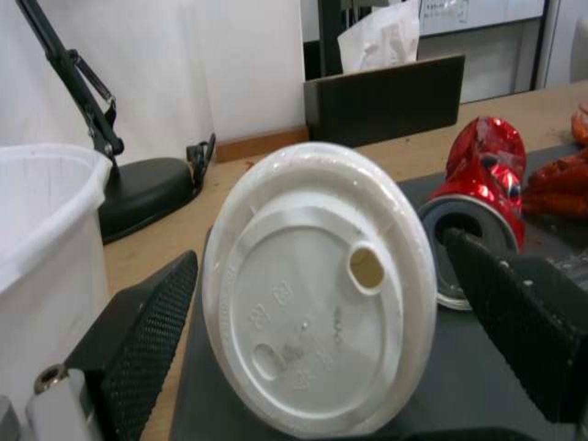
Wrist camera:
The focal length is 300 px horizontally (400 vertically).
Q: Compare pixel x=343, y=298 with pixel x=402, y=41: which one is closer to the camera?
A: Pixel x=343, y=298
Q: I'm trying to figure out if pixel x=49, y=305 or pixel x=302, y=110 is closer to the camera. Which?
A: Pixel x=49, y=305
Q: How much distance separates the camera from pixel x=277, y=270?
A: Roughly 10.2 cm
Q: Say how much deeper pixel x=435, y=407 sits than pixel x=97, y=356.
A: Roughly 6.0 cm
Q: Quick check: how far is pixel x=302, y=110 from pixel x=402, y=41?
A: Roughly 17.5 cm
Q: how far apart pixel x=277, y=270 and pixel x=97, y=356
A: Roughly 5.4 cm
